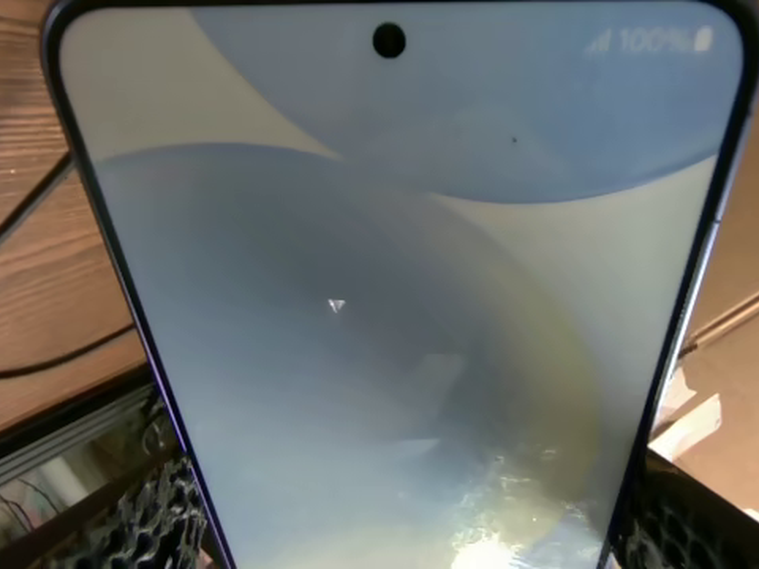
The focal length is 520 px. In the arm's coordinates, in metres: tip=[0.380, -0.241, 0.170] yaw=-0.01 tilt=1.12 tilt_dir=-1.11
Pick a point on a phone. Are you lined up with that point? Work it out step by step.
Phone: pixel (407, 182)
Going straight down, the gripper lands at: (414, 467)
Gap right in the image ≈ 0.027 m
Gap up in the image ≈ 0.040 m
Image right, in the arm's axes = (cos(yaw), sin(yaw)) = (cos(-0.01), sin(-0.01)) = (1.000, -0.010)
Image up, in the arm's axes = (-sin(yaw), cos(yaw)) = (0.010, 1.000)
Move = gap right × image right + gap up × image up = 0.027 × (1.000, -0.010) + 0.040 × (0.010, 1.000) = (0.027, 0.040) m
Target = tip + move = (0.380, -0.241) + (0.027, 0.040) = (0.407, -0.201) m
Length of the move = √(0.027² + 0.040²) = 0.048 m
Lined up (within 0.02 m)? 0.048 ≥ 0.02, so no
